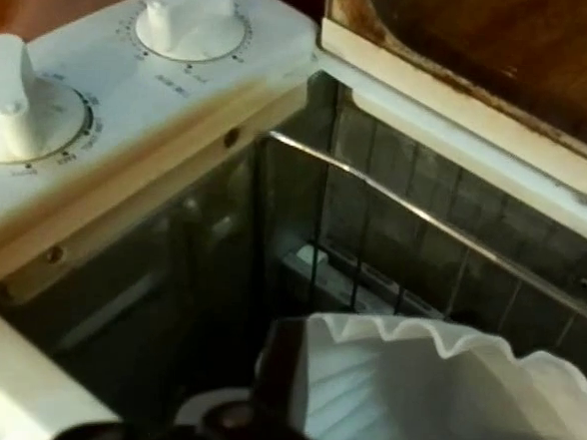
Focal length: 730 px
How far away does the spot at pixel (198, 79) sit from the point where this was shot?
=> It's roughly 0.27 m from the lens.
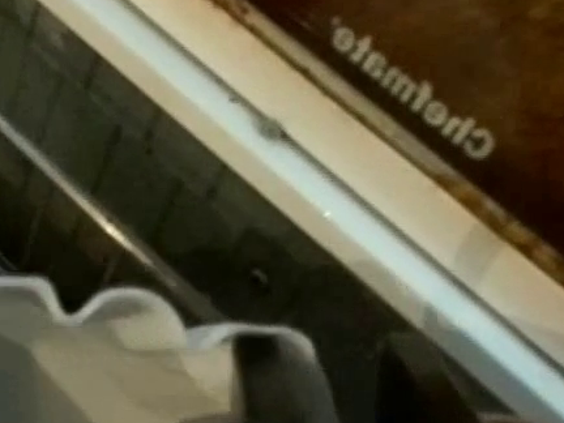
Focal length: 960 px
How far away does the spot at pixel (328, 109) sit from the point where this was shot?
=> It's roughly 0.20 m from the lens.
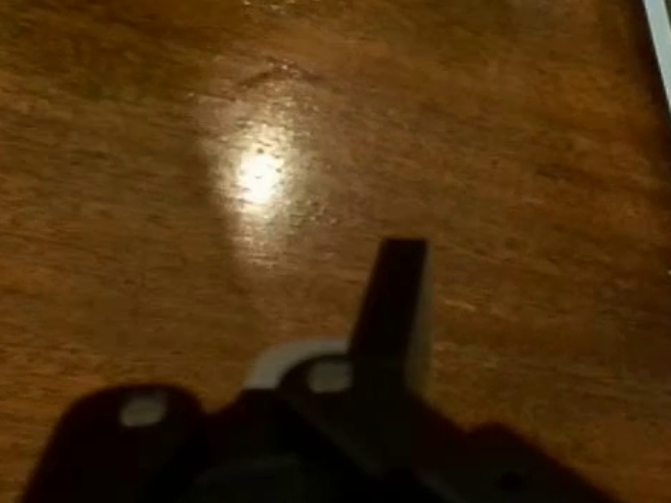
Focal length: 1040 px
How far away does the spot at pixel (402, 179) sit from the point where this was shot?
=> It's roughly 0.34 m from the lens.
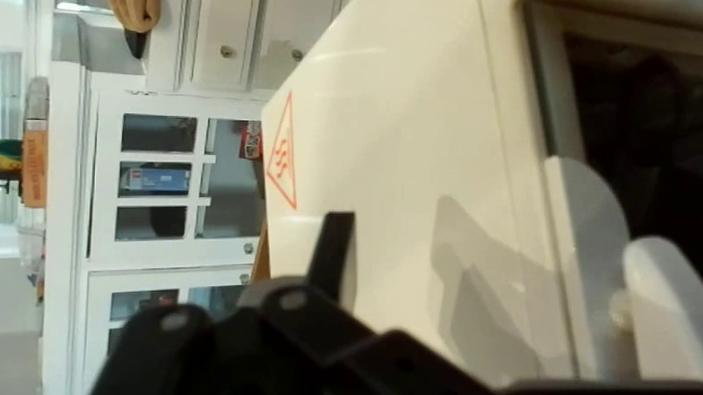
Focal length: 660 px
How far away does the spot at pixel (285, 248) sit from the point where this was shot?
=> It's roughly 0.34 m from the lens.
